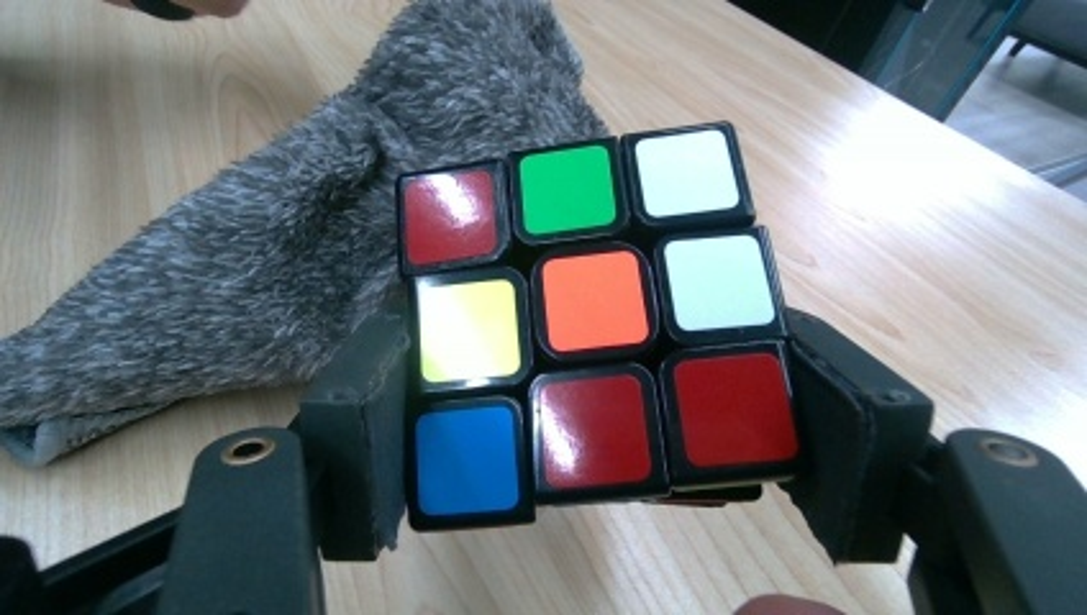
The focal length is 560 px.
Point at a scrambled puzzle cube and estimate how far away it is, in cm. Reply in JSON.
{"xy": [601, 393], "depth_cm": 8.3}
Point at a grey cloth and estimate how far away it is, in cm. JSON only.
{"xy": [221, 306], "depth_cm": 16.1}
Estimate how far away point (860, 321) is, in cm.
24.7
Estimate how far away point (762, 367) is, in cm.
8.2
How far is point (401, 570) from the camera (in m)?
0.15
